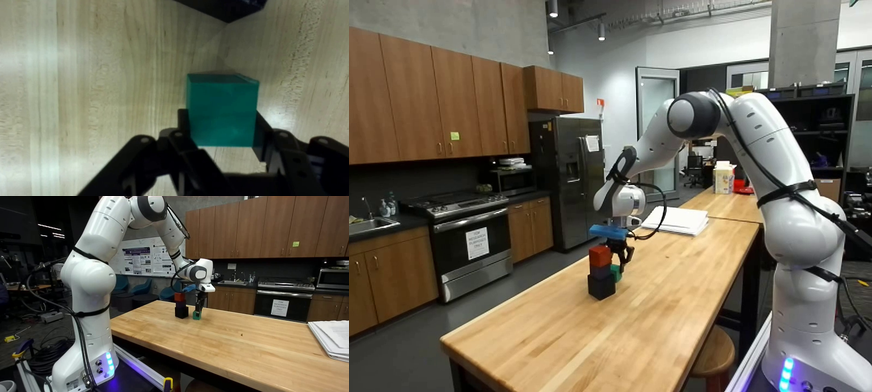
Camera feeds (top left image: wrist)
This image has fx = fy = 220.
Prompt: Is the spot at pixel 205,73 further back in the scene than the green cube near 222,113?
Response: Yep.

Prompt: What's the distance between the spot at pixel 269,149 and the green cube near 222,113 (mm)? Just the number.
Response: 36

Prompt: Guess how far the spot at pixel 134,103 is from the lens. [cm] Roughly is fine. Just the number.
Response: 19

